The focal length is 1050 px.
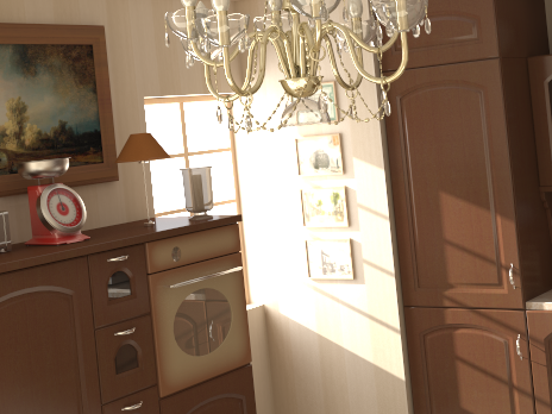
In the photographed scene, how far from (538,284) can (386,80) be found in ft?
10.3

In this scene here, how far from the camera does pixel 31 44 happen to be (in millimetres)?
4232

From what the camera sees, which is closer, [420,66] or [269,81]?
[420,66]

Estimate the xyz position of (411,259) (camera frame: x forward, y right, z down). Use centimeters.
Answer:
(502, 63, 24)

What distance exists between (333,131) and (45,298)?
1.95 metres

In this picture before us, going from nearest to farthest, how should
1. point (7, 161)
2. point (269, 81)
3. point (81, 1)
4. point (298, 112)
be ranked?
point (298, 112), point (7, 161), point (81, 1), point (269, 81)

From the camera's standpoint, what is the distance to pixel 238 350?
14.9 feet

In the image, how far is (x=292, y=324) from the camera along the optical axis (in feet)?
17.8

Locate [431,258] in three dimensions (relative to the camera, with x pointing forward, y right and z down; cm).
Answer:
(497, 72, 24)

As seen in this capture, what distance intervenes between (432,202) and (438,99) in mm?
480

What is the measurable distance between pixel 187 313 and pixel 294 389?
1.36 metres

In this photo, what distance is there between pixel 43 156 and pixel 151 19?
96 centimetres

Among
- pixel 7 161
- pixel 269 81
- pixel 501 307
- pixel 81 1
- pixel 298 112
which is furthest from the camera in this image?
pixel 269 81

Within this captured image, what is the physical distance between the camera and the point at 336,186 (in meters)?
5.17

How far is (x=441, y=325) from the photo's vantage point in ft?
16.3

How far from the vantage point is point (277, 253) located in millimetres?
5421

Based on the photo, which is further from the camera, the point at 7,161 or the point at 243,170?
the point at 243,170

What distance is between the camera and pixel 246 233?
18.1 ft

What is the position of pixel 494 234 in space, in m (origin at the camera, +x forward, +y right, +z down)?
(4.77, 0.97, 0.12)

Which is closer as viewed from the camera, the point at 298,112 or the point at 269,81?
the point at 298,112

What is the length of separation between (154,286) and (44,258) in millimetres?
591

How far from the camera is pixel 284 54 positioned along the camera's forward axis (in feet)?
6.77

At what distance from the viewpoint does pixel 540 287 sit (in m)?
4.88
